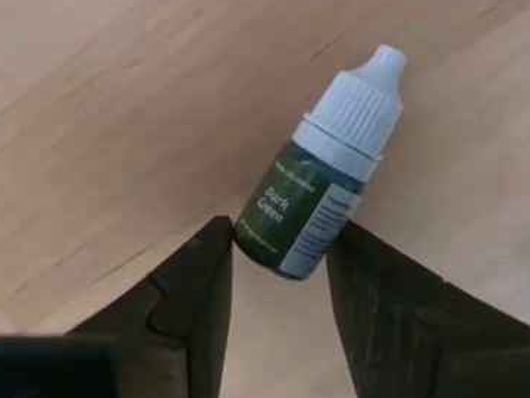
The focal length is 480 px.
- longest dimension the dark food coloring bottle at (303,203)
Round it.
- About 5 cm, I think.
